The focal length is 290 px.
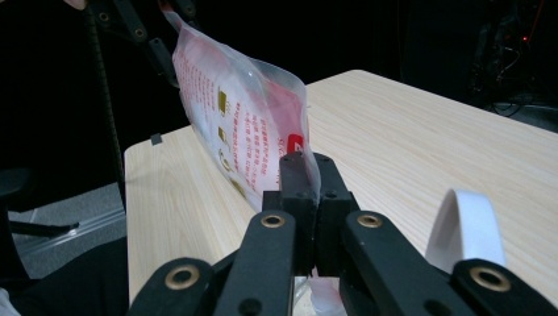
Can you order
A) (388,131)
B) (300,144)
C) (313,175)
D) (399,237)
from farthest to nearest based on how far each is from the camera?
(388,131) > (300,144) > (313,175) > (399,237)

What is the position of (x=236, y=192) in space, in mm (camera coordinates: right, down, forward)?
(-61, 51, 417)

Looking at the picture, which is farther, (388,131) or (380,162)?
(388,131)

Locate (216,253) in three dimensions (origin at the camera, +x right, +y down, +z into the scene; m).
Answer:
(-0.072, 0.112, 0.333)

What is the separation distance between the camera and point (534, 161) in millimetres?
374

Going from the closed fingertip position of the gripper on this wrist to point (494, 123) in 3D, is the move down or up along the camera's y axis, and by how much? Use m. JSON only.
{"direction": "up", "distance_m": 0.062}

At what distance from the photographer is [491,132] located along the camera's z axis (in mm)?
440

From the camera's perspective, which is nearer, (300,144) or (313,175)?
(313,175)

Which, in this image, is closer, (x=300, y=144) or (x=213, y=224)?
(x=300, y=144)

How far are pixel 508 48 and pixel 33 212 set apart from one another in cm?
271.0

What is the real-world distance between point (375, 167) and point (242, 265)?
0.386 m

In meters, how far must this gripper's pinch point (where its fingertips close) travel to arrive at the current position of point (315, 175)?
0.022

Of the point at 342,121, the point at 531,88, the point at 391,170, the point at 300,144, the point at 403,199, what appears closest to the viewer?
the point at 300,144

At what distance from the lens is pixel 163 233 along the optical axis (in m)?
0.373

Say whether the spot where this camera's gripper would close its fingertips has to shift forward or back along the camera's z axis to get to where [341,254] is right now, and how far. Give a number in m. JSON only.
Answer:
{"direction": "back", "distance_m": 0.033}

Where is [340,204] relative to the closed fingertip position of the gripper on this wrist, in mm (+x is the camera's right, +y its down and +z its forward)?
(8, 6, -33)

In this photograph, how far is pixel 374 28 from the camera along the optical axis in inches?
56.98

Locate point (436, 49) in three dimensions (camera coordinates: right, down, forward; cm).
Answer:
(77.6, -53.3, 139.7)

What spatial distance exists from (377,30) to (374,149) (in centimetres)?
122.5

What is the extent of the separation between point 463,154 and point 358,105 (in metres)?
0.224

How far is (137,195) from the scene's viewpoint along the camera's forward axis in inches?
17.87

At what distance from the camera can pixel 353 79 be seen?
0.700 meters

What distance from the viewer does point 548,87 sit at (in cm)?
151.3

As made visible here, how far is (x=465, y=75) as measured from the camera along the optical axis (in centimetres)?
140.4

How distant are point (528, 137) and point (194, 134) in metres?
0.568

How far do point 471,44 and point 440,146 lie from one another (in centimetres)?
122.3

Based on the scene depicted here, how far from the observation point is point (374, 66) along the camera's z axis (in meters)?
1.548
